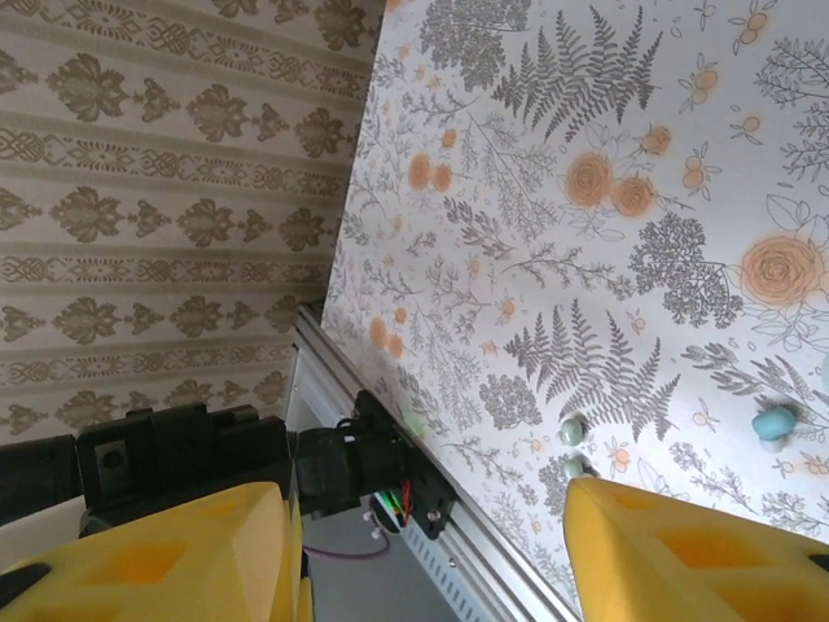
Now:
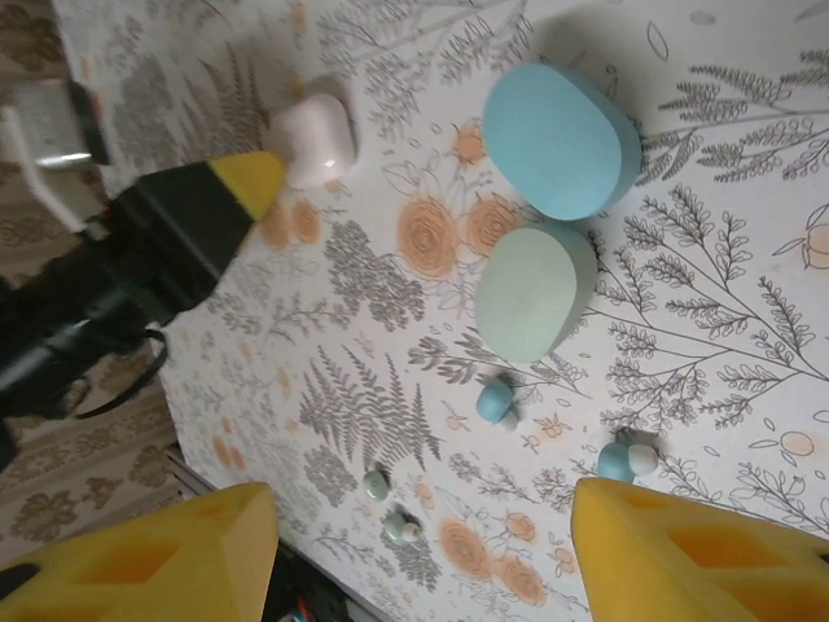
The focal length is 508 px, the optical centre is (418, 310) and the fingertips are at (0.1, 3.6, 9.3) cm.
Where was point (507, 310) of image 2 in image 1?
out of view
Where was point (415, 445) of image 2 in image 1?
[639, 418]
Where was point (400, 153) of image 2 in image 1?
[800, 192]
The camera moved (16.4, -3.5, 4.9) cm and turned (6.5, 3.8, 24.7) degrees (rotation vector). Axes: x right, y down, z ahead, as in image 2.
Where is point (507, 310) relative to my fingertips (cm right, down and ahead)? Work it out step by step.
In image 1: out of view, so can't triangulate
Estimated depth ~ 20.6 cm
Right of the camera = (x - centre x) * depth / focal length = (507 - 418) * 20.6 / 508 = 3.6 cm
Down from the camera = (y - centre y) * depth / focal length = (310 - 310) * 20.6 / 508 = 0.0 cm
Offset = (right, down, depth) - fingertips = (3.6, 0.0, 20.6) - (0.1, 3.6, 9.3) = (3.5, -3.6, 11.3) cm
Would the fingertips close on that exact spot? no
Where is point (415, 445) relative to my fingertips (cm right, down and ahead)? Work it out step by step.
In image 1: (639, 418)
Lens distortion: small
Corrected for the turn = (639, 418) rotated by (-6.5, -3.8, -24.7) degrees = (641, 378)
Shift in x = 641 - 415 = 226 px
Pixels from centre = 641 - 418 = 223 px
Depth = (focal length * move right - pixels from centre * move ahead) / shift = (508 * 16.4 - 223 * 4.9) / 226 = (8331.2 - 1092.7) / 226 = 7238.5 / 226 = 32.0 cm
Right of the camera = (x - centre x) * depth / focal length = (415 - 418) * 32.0 / 508 = -0.2 cm
Down from the camera = (y - centre y) * depth / focal length = (445 - 310) * 32.0 / 508 = 8.5 cm
Offset = (right, down, depth) - fingertips = (-0.2, 8.5, 32.0) - (0.1, 3.6, 9.3) = (-0.3, 4.9, 22.7) cm
Would the fingertips close on that exact spot? no
